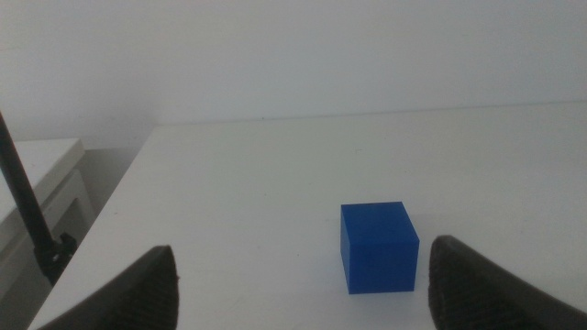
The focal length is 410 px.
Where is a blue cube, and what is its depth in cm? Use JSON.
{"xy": [378, 247], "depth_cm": 29.4}
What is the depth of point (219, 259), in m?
0.36
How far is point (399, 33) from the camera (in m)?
0.58
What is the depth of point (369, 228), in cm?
30.6
